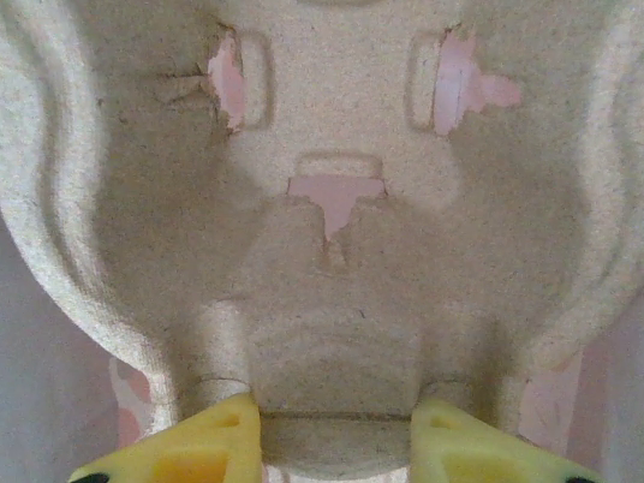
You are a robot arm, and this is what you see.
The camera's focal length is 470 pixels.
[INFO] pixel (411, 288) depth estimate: 8.8 cm
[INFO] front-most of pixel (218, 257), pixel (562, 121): pixel (562, 121)
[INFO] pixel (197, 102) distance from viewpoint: 9.6 cm
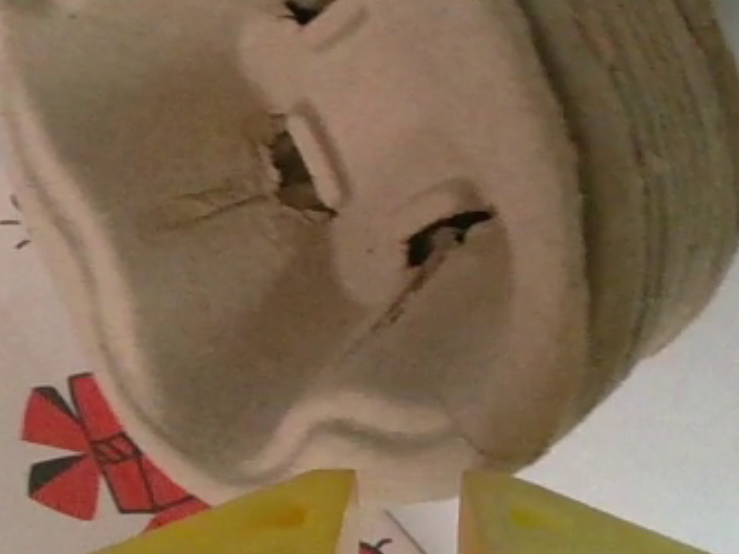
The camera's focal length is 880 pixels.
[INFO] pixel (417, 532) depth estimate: 25.1 cm
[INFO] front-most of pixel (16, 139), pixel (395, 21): pixel (395, 21)
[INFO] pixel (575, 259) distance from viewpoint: 8.5 cm
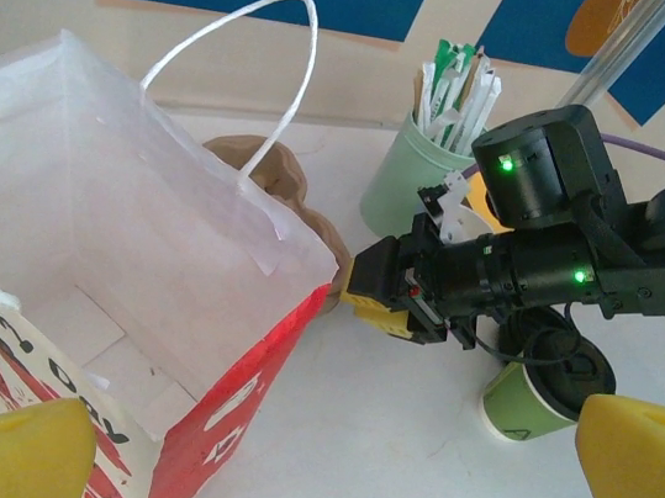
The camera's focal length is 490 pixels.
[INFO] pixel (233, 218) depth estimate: 26.3 cm
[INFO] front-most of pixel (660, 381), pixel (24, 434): pixel (24, 434)
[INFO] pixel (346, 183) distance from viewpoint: 67.2 cm
